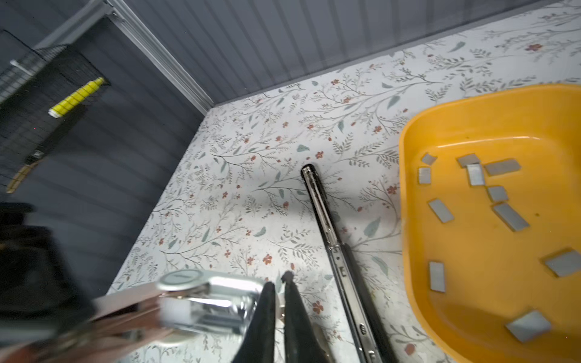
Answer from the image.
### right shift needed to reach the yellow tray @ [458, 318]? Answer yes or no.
Yes.

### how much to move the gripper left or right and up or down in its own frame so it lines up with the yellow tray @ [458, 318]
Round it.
Right by 0.17 m; down by 0.12 m.

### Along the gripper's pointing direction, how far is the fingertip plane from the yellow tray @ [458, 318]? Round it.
About 0.05 m.

